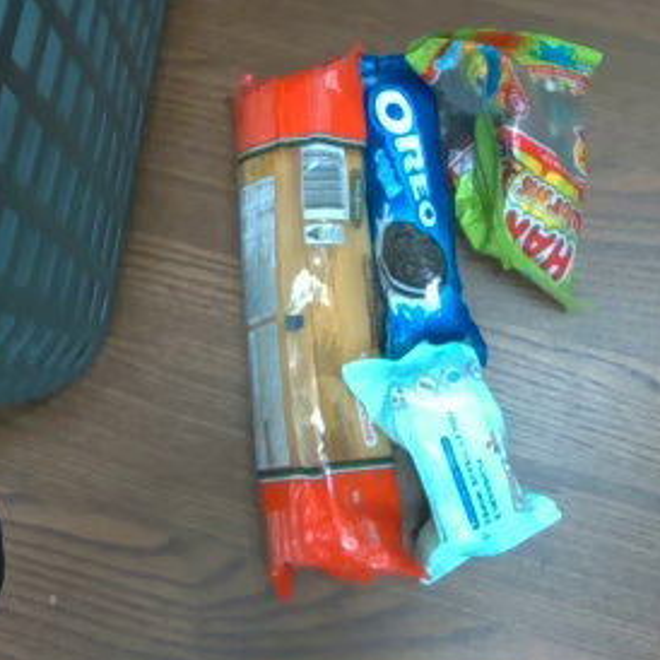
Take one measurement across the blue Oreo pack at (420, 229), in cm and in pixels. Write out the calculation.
True span ≈ 17.3 cm
Endpoints: (399, 57), (435, 343)
Span in pixels = sqrt((435 - 399)^2 + (343 - 57)^2) = 288 px
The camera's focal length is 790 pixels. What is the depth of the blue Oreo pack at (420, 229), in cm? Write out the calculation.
Distance from the camera = focal length * true span / span in pixels = 790 * 17.3 / 288 = 47.5 cm
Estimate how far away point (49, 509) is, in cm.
43.7
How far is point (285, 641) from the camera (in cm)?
42.2
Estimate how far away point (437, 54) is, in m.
0.446
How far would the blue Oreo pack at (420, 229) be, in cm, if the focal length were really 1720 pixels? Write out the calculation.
Distance from the camera = focal length * true span / span in pixels = 1720 * 17.3 / 288 = 103.3 cm
